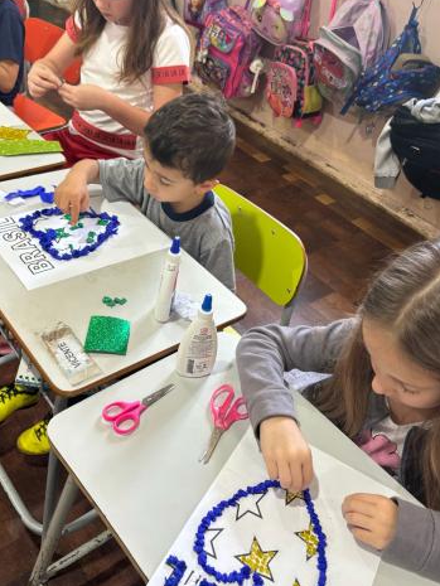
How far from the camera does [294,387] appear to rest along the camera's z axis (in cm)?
108

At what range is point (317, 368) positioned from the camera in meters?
1.09

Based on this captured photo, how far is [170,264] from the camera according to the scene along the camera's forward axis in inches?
41.1

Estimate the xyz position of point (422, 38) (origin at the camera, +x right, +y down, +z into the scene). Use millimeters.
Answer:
(915, -1149, 2608)

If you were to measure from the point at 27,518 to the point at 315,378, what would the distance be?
2.56ft

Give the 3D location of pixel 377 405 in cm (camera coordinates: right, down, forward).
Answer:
(27, 19, 103)

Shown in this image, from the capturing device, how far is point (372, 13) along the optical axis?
2610 mm

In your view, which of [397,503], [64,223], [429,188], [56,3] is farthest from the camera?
[56,3]

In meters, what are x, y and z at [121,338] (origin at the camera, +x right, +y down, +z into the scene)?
(-0.18, 0.08, 1.05)

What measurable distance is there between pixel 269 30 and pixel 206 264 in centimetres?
208

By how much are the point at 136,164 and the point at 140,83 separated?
0.44 m

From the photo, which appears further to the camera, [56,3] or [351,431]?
[56,3]

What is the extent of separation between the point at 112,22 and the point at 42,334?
3.57ft

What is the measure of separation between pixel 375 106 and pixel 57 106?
1817 mm

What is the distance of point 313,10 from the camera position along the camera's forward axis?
117 inches

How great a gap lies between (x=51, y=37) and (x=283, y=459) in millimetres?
1942

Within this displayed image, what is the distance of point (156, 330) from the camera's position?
3.59ft

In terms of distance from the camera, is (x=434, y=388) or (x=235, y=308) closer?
(x=434, y=388)

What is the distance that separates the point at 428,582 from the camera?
2.63 ft

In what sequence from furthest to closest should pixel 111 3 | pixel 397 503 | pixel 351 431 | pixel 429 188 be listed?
pixel 429 188 > pixel 111 3 > pixel 351 431 > pixel 397 503

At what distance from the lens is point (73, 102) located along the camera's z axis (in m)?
1.59

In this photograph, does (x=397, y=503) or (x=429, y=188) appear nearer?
(x=397, y=503)

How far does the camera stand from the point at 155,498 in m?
0.83
